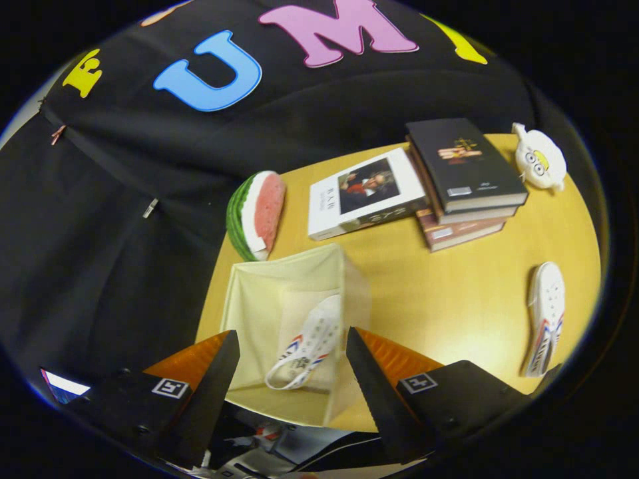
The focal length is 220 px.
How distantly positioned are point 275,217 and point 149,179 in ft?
2.365

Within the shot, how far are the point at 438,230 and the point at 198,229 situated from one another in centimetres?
105.9

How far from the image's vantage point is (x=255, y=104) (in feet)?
1.813

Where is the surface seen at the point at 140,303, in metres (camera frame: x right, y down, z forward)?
(-0.755, 0.308, 0.661)

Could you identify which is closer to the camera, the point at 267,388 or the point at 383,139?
the point at 267,388

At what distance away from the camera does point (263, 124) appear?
2.058ft

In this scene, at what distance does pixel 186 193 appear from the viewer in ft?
2.853

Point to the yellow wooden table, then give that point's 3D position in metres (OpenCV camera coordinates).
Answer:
[446,292], at (0.233, 0.105, 0.338)

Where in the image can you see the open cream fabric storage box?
(260, 292)

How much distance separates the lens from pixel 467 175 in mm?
297

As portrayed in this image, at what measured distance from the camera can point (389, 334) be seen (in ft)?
1.127

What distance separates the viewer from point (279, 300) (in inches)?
18.62

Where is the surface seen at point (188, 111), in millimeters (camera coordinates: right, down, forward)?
(-435, -531, 536)

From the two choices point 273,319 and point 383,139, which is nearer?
point 273,319

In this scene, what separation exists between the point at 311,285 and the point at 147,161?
922 millimetres

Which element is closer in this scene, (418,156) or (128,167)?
(418,156)

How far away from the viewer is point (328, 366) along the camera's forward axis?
34.5 cm

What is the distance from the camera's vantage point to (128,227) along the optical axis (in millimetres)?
702

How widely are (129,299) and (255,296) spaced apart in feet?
2.365
